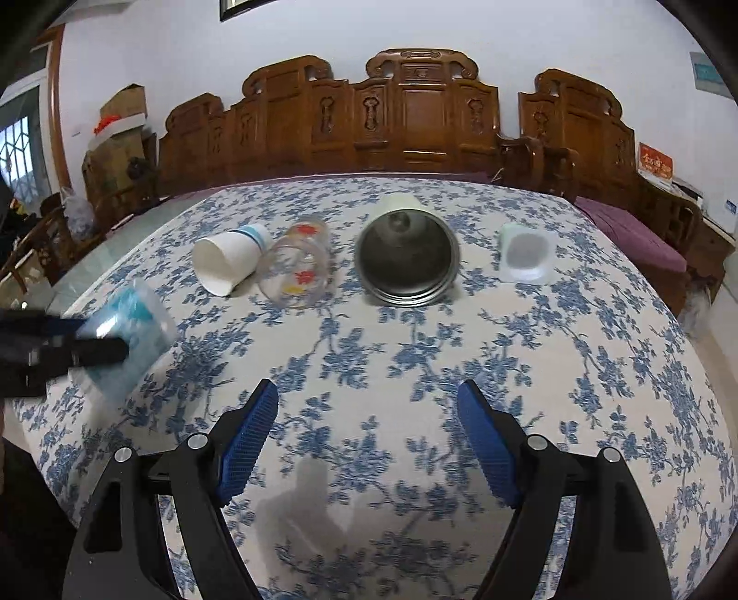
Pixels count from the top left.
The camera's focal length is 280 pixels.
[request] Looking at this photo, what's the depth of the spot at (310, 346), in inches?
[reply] Roughly 9.0 in
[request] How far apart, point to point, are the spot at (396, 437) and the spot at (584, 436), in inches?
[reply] Roughly 5.3 in
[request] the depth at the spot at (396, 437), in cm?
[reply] Roughly 16.3 cm
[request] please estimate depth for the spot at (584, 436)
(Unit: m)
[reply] Roughly 0.140 m
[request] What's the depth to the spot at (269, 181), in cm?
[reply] Roughly 126.6 cm
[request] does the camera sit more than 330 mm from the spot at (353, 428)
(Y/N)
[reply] N
